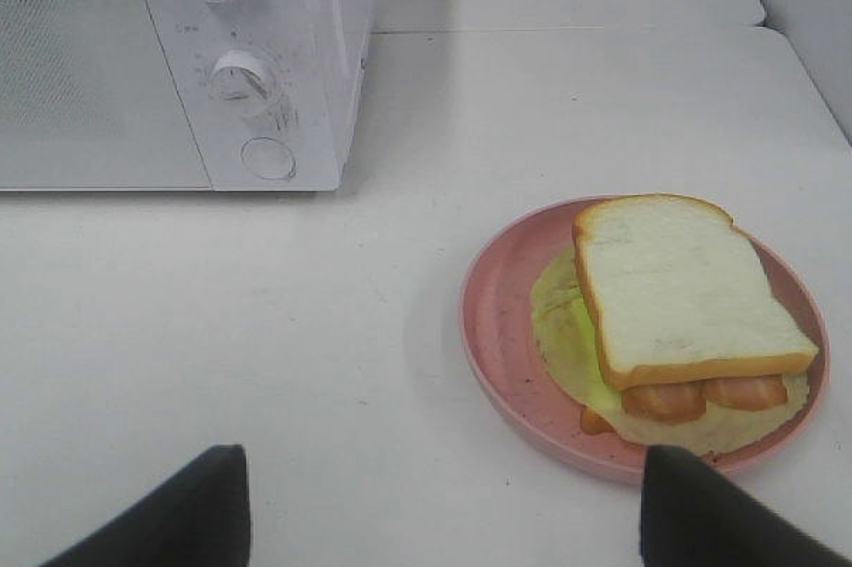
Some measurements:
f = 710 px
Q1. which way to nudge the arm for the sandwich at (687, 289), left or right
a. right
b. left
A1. a

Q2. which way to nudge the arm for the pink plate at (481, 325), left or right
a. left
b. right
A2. b

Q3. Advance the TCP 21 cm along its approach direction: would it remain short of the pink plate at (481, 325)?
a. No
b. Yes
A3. b

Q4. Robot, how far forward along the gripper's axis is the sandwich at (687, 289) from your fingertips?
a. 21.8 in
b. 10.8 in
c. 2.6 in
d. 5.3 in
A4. b

